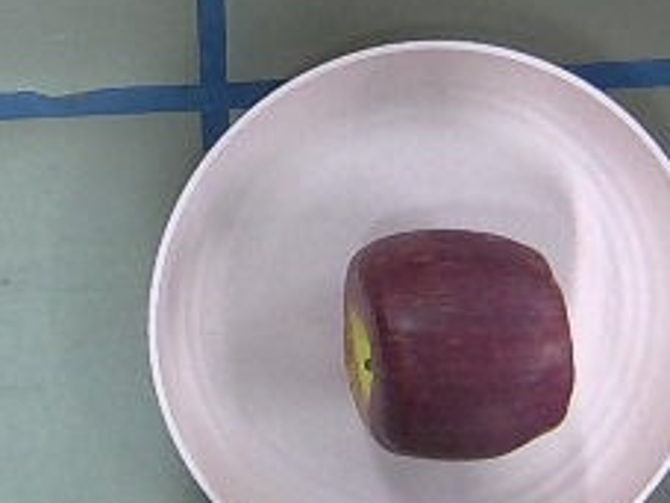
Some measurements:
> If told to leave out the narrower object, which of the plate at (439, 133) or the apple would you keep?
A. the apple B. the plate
B
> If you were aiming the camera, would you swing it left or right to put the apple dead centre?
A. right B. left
A
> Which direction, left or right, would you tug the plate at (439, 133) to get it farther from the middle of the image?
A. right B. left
A
